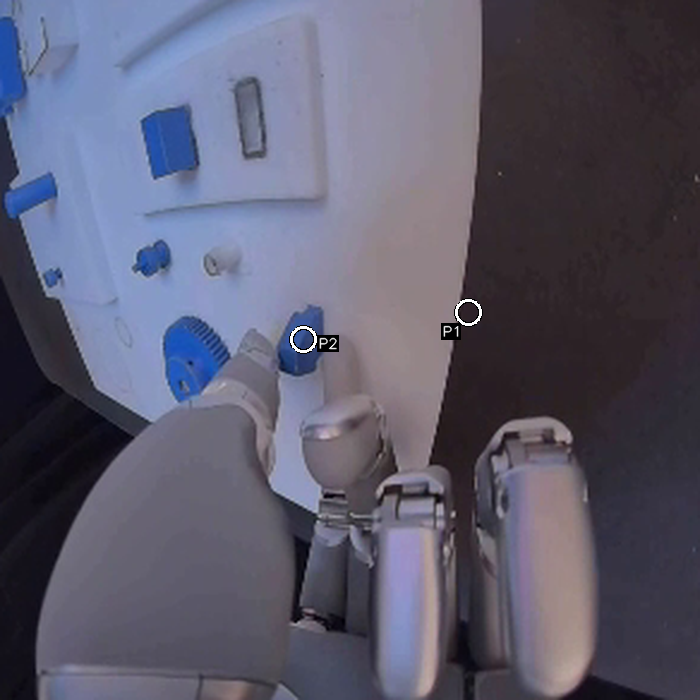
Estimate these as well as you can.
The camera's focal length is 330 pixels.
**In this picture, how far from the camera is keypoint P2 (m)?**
0.135 metres.

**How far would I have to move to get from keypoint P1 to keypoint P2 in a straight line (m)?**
0.066 metres.

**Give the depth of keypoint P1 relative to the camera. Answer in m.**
0.122 metres.

